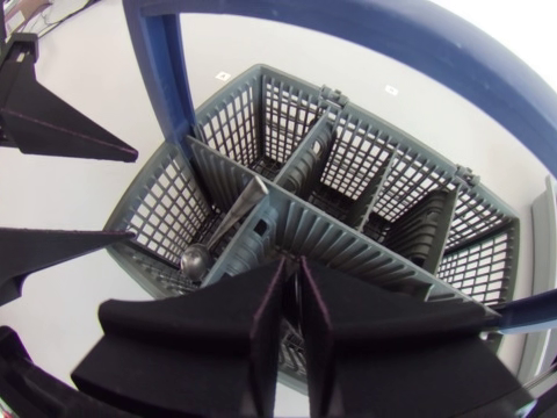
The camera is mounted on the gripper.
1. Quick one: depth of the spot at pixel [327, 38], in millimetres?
363 millimetres, roughly.
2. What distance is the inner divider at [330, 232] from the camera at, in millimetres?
Somewhere near 137 millimetres.
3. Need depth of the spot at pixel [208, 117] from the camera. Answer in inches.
Roughly 6.1 inches.
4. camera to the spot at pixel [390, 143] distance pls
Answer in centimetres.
The camera is 15.6 centimetres from the spot at pixel [390, 143].
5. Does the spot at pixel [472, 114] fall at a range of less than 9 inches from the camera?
No
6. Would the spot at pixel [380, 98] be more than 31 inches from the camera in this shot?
No
